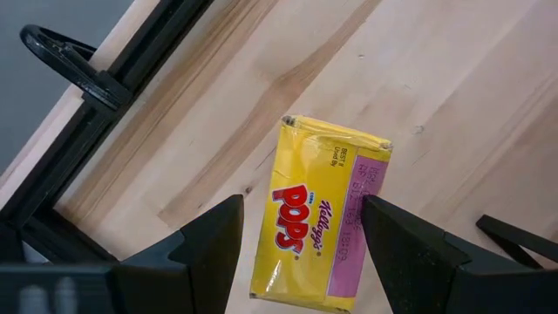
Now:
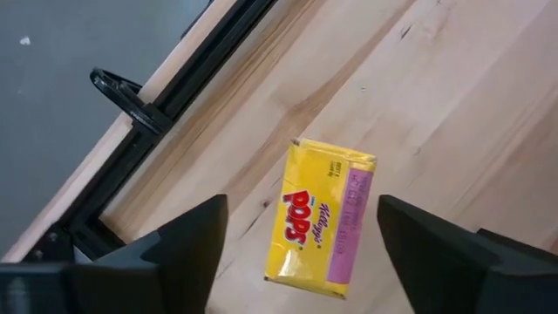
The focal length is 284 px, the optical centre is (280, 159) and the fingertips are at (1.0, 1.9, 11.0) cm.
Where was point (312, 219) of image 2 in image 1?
[310, 221]
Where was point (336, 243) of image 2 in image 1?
[338, 248]
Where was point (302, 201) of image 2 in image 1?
[298, 198]
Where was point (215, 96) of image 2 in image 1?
[187, 62]
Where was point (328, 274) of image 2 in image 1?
[329, 286]
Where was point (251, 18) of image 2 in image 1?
out of view
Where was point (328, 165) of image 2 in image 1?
[331, 152]
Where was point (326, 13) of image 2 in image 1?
out of view
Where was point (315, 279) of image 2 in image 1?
[313, 294]
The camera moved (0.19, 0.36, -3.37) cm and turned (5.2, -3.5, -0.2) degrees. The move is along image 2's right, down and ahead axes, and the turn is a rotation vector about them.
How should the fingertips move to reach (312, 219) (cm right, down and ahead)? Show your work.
Same point in image 1: (310, 221)
Lens distortion: small
Corrected for the turn = (310, 221) rotated by (-5.2, 3.5, 0.2) degrees = (328, 249)
Shift in y = 249 - 219 = 30 px
Pixels from centre = 249 - 159 = 90 px
Depth = (focal length * move down - pixels from centre * move ahead) / shift = (284 * 0.36 - 90 * (-3.37)) / 30 = (102.24 - (-303.3)) / 30 = 405.54 / 30 = 13.5 cm
Right of the camera = (x - centre x) * depth / focal length = (312 - 280) * 13.5 / 284 = 1.5 cm
Down from the camera = (y - centre y) * depth / focal length = (219 - 159) * 13.5 / 284 = 2.9 cm
From the fingertips = (right, down, depth) - fingertips = (1.5, 2.9, 13.5) - (1.0, 1.9, 11.0) = (0.5, 1.0, 2.5) cm
Between the fingers? no
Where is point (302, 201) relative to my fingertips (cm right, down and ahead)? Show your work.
Same point in image 1: (298, 198)
Lens distortion: small
Corrected for the turn = (298, 198) rotated by (-5.2, 3.5, 0.2) degrees = (316, 225)
Shift in y = 225 - 201 = 24 px
Pixels from centre = 225 - 159 = 66 px
Depth = (focal length * move down - pixels from centre * move ahead) / shift = (284 * 0.36 - 66 * (-3.37)) / 24 = (102.24 - (-222.42)) / 24 = 324.66 / 24 = 13.5 cm
Right of the camera = (x - centre x) * depth / focal length = (302 - 280) * 13.5 / 284 = 1.0 cm
Down from the camera = (y - centre y) * depth / focal length = (201 - 159) * 13.5 / 284 = 2.0 cm
From the fingertips = (right, down, depth) - fingertips = (1.0, 2.0, 13.5) - (1.0, 1.9, 11.0) = (0.0, 0.1, 2.5) cm
Between the fingers? no
